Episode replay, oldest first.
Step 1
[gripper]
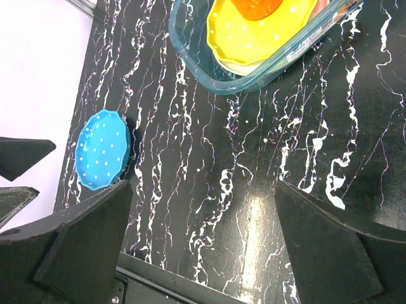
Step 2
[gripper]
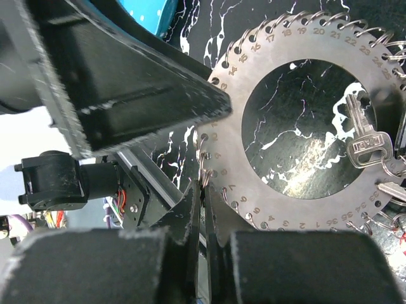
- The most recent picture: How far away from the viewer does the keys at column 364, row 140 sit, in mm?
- Around 157 millimetres.
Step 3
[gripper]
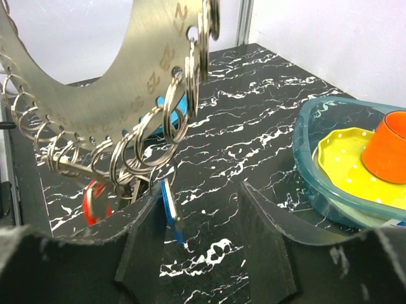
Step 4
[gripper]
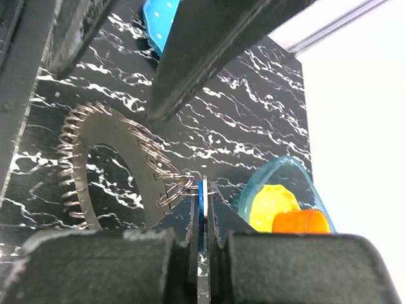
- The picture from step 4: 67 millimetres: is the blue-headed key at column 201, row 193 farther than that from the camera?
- yep
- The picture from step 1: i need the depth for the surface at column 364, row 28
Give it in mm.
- Approximately 357 millimetres.
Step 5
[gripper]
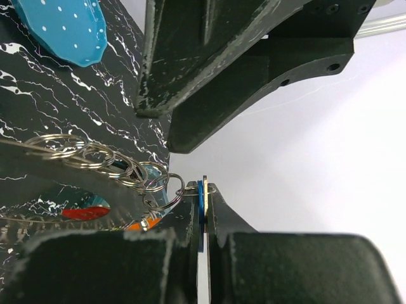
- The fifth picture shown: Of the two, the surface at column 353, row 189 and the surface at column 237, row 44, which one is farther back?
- The surface at column 353, row 189 is farther.
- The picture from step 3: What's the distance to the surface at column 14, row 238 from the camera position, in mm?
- Looks like 34 millimetres.
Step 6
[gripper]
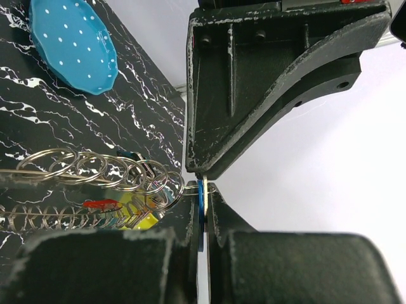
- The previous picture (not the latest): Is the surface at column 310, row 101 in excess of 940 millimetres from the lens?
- nope
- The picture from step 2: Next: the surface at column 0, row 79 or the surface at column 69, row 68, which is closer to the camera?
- Pretty sure it's the surface at column 69, row 68.
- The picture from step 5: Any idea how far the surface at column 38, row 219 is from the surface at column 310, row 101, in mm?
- I'd say 716 millimetres.
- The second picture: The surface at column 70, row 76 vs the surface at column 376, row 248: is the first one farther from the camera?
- yep
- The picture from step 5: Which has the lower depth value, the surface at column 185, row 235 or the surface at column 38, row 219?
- The surface at column 185, row 235 is closer to the camera.
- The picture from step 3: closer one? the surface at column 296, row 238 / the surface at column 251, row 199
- That would be the surface at column 296, row 238.
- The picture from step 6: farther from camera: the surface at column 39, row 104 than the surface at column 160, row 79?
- nope
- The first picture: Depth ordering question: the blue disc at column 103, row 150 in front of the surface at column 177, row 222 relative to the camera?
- nope
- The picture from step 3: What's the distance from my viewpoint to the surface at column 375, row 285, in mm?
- Around 35 millimetres.
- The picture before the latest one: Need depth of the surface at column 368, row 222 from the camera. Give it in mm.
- Estimated at 584 millimetres.
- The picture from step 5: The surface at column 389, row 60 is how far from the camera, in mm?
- Roughly 690 millimetres.
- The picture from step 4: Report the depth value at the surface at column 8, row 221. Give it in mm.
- The surface at column 8, row 221 sits about 279 millimetres away.
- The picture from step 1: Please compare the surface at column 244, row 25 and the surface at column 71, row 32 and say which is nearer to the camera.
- The surface at column 244, row 25 is the nearer one.
